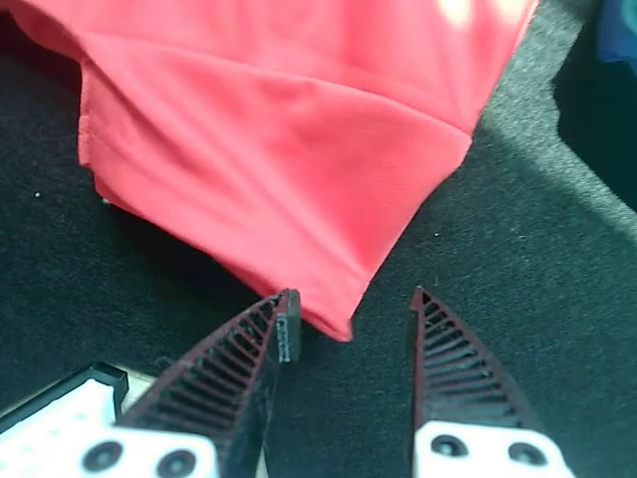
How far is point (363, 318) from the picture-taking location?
0.670 ft

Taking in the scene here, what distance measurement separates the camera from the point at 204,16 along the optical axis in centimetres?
16.6

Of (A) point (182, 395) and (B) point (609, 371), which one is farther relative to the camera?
(B) point (609, 371)

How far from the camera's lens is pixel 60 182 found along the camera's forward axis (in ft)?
0.577

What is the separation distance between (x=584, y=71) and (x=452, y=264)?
0.103 m

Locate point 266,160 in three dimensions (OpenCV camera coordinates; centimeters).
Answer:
(-1.8, -2.6, 16.4)

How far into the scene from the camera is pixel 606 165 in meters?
0.211

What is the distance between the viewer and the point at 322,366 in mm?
204

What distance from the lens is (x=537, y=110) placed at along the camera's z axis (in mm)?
201

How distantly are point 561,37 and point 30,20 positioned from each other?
8.33 inches

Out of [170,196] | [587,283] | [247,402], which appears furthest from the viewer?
[587,283]

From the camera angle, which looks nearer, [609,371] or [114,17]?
[114,17]

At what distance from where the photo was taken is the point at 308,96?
0.162m

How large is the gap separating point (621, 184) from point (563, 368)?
0.307 feet

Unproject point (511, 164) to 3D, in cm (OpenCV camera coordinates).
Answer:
(8.8, -3.1, 20.3)

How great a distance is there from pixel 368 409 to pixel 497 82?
0.515ft

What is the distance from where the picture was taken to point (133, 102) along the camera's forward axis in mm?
152

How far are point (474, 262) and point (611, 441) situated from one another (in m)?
0.134

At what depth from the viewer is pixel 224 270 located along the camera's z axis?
19.1cm

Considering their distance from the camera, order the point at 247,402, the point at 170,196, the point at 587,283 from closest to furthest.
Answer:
the point at 247,402, the point at 170,196, the point at 587,283

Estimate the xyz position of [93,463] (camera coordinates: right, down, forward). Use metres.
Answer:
(-0.035, 0.036, 0.072)
